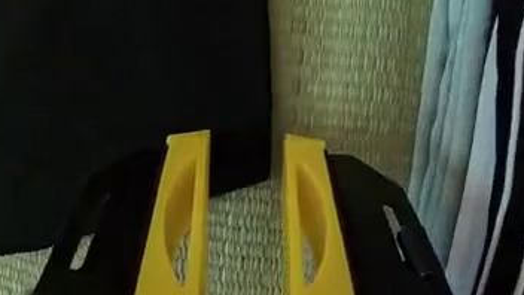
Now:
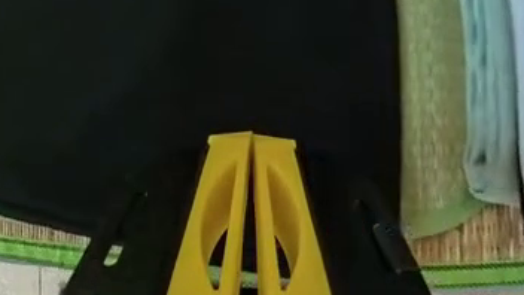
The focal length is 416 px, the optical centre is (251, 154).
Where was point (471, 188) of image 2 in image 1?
out of view
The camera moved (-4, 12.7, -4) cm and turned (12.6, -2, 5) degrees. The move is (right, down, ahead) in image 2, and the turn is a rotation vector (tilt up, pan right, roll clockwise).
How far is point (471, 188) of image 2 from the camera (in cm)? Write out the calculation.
In image 1: out of view, so can't triangulate
Depth ≈ 19.9 cm
